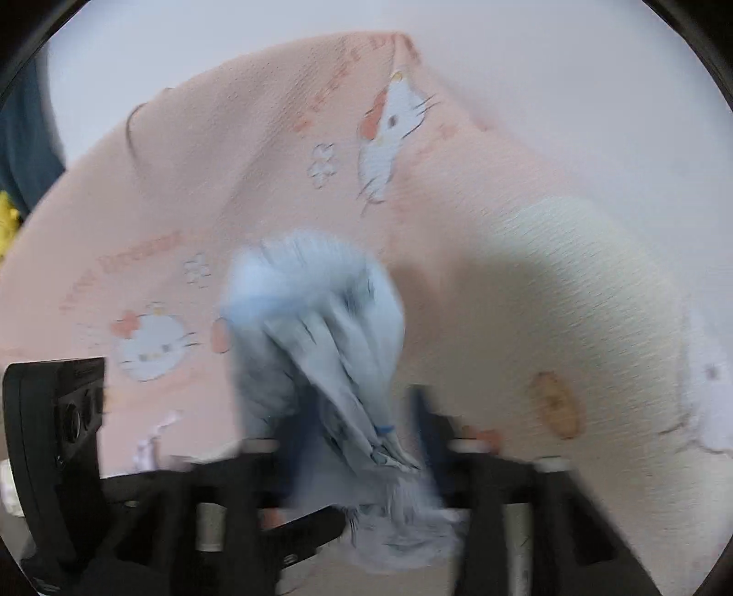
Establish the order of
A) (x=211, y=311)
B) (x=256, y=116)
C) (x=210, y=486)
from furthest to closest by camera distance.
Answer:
(x=211, y=311) → (x=256, y=116) → (x=210, y=486)

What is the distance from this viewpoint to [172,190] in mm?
304

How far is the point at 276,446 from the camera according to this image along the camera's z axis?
0.07 m

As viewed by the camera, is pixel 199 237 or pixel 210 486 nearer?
pixel 210 486

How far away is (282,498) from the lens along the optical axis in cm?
7.1

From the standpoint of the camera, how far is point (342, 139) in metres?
0.34

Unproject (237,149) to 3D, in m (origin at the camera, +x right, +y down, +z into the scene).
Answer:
(-0.176, -0.225, 0.309)

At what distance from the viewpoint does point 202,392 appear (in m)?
0.38

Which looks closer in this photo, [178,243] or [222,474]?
[222,474]

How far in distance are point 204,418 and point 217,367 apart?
89 mm

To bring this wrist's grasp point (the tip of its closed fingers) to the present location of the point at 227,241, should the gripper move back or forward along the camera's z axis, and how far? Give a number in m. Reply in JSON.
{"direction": "forward", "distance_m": 0.251}

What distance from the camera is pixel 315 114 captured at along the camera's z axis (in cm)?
31.4

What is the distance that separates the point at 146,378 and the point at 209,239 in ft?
0.95

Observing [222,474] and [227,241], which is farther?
[227,241]

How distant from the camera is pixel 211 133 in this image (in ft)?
0.91

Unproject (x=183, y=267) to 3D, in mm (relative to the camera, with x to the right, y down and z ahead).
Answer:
(-288, -73, 376)

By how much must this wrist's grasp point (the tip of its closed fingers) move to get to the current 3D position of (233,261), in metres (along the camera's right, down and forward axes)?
(-0.205, -0.117, 0.267)

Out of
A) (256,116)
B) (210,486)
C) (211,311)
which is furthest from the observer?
(211,311)

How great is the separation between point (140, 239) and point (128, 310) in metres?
0.13

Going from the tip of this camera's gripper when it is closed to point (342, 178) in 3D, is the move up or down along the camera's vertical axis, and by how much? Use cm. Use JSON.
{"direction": "up", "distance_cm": 22.7}

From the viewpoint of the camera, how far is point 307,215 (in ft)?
1.25

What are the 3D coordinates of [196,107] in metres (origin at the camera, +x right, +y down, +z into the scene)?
(-0.224, -0.273, 0.244)

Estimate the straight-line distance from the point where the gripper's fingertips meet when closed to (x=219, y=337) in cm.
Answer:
38.9

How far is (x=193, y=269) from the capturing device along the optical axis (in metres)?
0.38

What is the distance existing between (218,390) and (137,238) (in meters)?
0.27

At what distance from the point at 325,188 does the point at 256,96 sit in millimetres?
172

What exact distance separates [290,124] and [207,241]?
21.1cm
